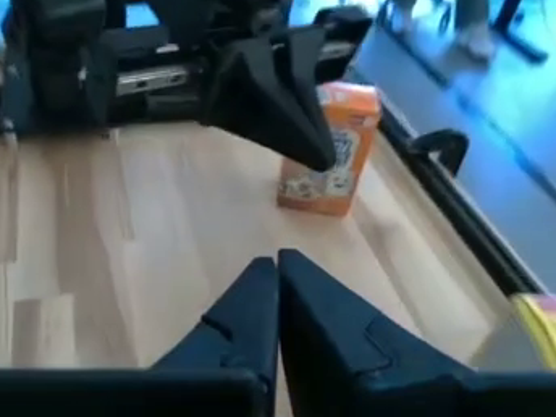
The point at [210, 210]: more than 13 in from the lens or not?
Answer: yes
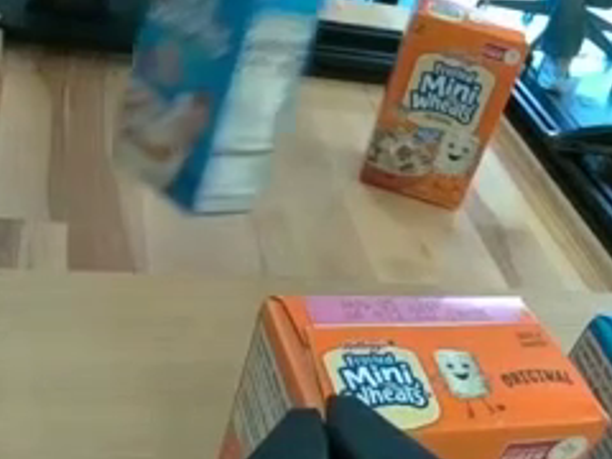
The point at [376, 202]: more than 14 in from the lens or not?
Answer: yes
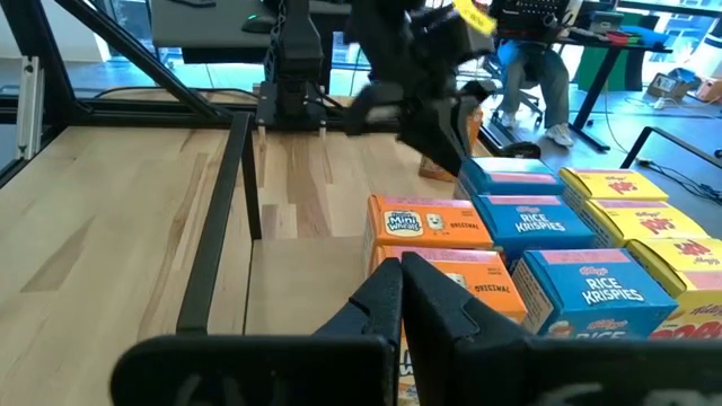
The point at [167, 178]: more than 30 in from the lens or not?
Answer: no
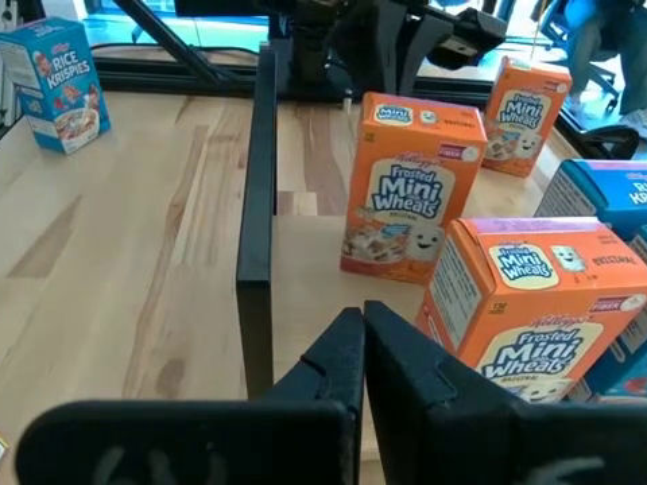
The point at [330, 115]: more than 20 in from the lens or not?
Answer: yes
